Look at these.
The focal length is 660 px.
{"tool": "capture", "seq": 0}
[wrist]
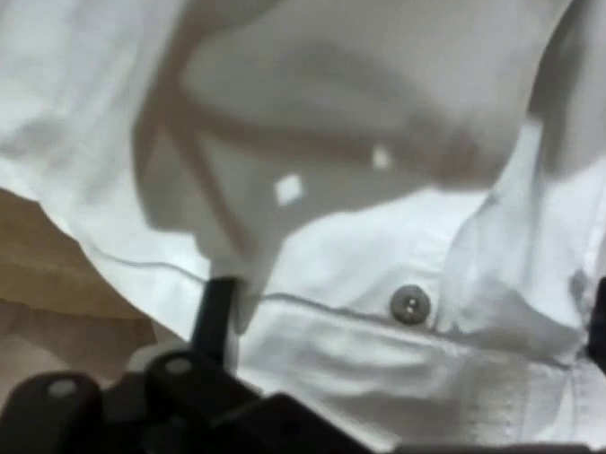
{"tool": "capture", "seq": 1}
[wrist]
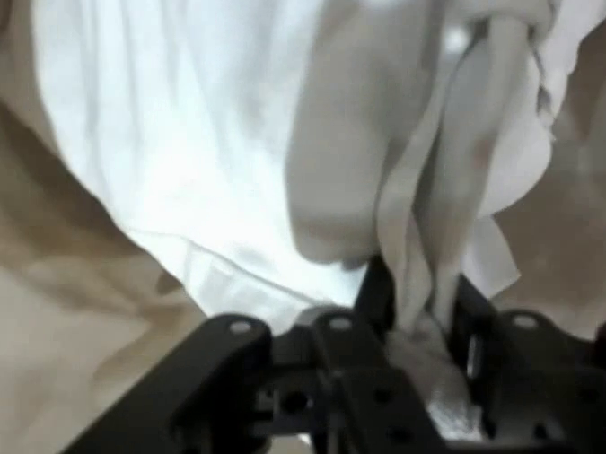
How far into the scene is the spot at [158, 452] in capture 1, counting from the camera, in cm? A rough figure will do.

Roughly 9 cm.

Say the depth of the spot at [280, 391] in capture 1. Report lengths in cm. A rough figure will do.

The depth is 12 cm.

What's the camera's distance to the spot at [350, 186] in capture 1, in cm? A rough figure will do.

Its depth is about 16 cm.

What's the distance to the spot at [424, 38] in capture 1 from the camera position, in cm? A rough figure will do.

The depth is 15 cm.

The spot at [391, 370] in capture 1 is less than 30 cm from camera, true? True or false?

true

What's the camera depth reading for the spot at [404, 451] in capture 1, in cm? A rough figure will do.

Depth: 9 cm.

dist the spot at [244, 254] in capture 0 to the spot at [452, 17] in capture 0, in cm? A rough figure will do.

Roughly 7 cm.

